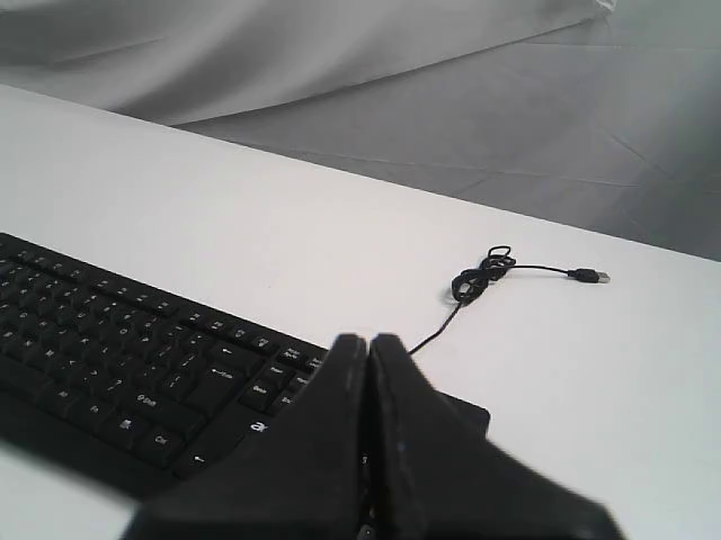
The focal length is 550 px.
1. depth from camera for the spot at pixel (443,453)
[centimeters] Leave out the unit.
6.9
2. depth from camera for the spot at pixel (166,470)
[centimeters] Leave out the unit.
29.3
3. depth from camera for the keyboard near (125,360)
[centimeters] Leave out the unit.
35.5
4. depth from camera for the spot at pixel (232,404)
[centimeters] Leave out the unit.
33.6
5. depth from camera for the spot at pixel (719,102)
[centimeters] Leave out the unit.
96.1
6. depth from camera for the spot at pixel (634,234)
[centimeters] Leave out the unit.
111.0
